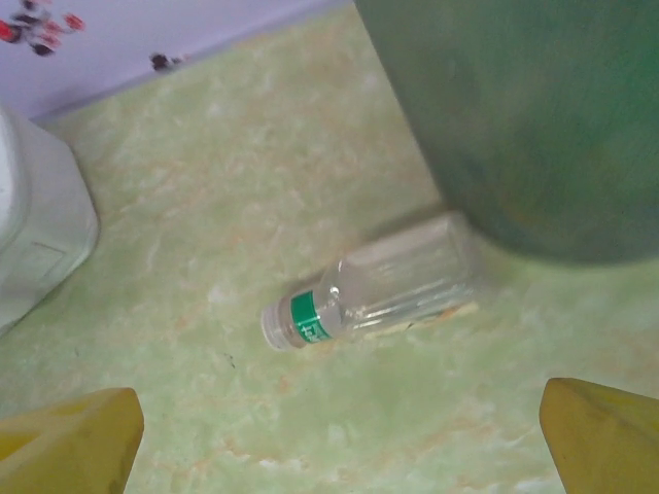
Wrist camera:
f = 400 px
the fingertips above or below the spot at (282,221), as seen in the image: below
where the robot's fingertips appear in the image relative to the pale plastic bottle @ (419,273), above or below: below
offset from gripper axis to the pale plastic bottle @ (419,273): right 51 mm; down 44 mm
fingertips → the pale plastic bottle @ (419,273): 160 mm
